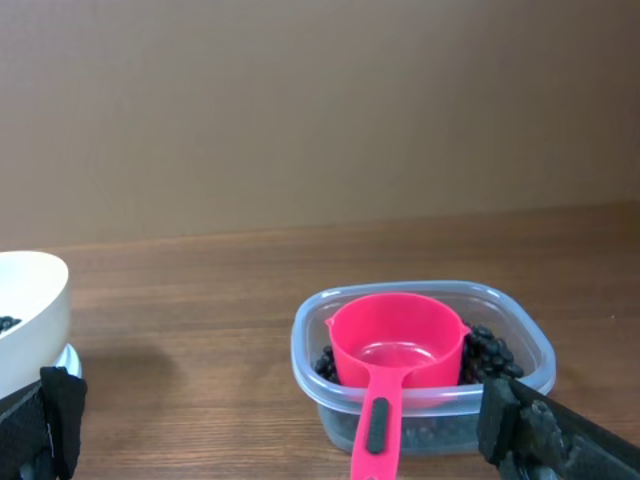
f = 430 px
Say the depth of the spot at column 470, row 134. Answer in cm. About 60 centimetres
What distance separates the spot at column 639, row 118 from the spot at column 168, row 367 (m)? About 0.66 metres
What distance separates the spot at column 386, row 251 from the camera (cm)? About 56 centimetres
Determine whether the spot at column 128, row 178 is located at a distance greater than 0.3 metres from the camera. Yes
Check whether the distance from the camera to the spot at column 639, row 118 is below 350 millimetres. No
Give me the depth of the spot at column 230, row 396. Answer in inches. About 14 inches
